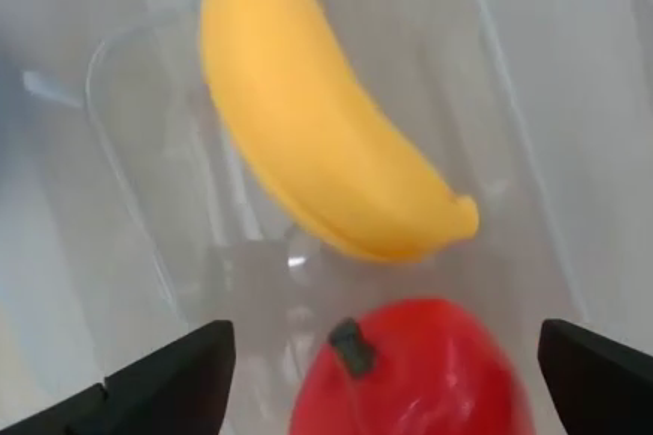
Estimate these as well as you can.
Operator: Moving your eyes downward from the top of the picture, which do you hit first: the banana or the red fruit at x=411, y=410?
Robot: the banana
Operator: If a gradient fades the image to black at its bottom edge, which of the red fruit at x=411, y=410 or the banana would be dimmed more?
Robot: the red fruit
